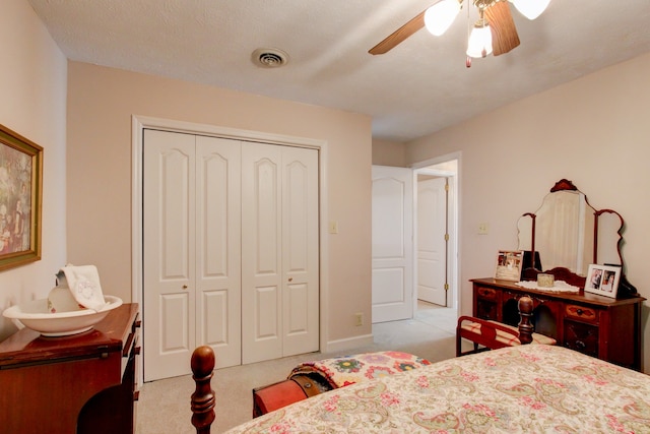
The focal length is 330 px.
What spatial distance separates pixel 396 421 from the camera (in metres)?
0.89

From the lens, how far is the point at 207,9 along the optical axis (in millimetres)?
1780

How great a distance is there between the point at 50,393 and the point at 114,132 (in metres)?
1.86

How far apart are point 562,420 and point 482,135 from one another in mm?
3066

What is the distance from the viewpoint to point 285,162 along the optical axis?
10.1ft

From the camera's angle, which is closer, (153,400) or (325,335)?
(153,400)

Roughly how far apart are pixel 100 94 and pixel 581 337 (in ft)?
12.5

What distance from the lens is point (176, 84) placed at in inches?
103

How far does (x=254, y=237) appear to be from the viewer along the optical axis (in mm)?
2938

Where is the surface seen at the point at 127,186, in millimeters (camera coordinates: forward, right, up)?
(2463, -1486, 229)

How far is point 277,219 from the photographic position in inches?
120

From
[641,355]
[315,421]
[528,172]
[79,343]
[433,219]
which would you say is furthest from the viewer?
[433,219]

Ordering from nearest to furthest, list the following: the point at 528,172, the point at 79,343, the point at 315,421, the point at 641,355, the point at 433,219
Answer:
1. the point at 315,421
2. the point at 79,343
3. the point at 641,355
4. the point at 528,172
5. the point at 433,219

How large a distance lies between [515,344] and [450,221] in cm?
309

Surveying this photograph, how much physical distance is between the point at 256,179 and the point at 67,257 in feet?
4.92

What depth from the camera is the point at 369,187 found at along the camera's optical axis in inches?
137

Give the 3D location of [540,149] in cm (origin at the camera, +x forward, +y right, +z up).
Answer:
(290, 191, 59)

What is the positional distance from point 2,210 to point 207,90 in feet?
5.69

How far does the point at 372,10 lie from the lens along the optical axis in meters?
1.77

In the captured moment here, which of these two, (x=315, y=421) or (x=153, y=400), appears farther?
(x=153, y=400)

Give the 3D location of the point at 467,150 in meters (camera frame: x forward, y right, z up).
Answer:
(3.61, 1.57, 0.73)

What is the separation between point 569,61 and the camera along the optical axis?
7.62 feet

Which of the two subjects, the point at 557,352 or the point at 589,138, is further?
the point at 589,138
